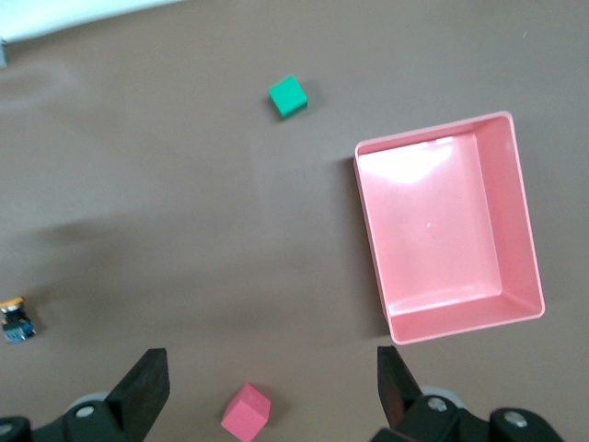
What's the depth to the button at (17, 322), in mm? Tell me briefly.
The estimated depth of the button at (17, 322) from the camera is 649 millimetres.
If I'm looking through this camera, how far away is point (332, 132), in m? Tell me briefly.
Point (332, 132) is at a depth of 0.639 metres.
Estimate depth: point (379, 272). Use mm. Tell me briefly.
The z-distance from the camera to point (379, 272) is 567 millimetres.
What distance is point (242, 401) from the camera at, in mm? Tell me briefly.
Along the camera's viewing axis, point (242, 401) is 614 millimetres out.
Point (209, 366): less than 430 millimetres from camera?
No.
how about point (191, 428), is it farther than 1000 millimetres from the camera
No.
